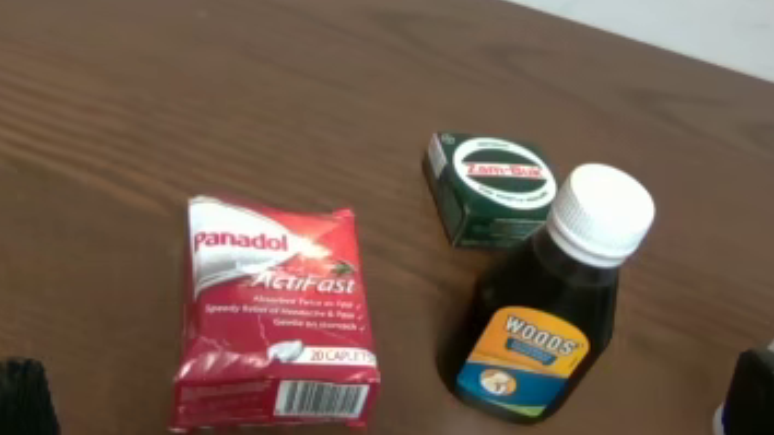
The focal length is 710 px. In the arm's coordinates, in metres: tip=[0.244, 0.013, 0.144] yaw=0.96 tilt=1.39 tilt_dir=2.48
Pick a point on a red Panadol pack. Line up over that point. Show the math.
Red Panadol pack: pixel (274, 318)
Where the gripper would land: below the picture
Offset right in the picture ≈ -0.002 m
Offset up in the picture ≈ 0.107 m
Picture right, in the arm's axes = (cos(yaw), sin(yaw)) = (cos(0.96), sin(0.96)) = (0.574, 0.819)
Picture up, in the arm's axes = (-sin(yaw), cos(yaw)) = (-0.819, 0.574)
Move = offset right × picture right + offset up × picture up = -0.002 × (0.574, 0.819) + 0.107 × (-0.819, 0.574) = (-0.089, 0.060) m
New position = tip + move = (0.244, 0.013) + (-0.089, 0.060) = (0.155, 0.073) m
Distance to move = √((-0.089)² + 0.060²) = 0.107 m
Lined up before moving (within 0.02 m)? 0.107 ≥ 0.02, so no
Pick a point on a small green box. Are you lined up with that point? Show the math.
Small green box: pixel (488, 186)
Where the gripper would land: below the picture
Offset right in the picture ≈ 0.096 m
Offset up in the picture ≈ 0.215 m
Picture right, in the arm's axes = (cos(yaw), sin(yaw)) = (cos(0.96), sin(0.96)) = (0.574, 0.819)
Picture up, in the arm's axes = (-sin(yaw), cos(yaw)) = (-0.819, 0.574)
Move = offset right × picture right + offset up × picture up = 0.096 × (0.574, 0.819) + 0.215 × (-0.819, 0.574) = (-0.121, 0.202) m
New position = tip + move = (0.244, 0.013) + (-0.121, 0.202) = (0.123, 0.215) m
Distance to move = √((-0.121)² + 0.202²) = 0.235 m
Lined up (within 0.02 m)? 0.235 ≥ 0.02, so no
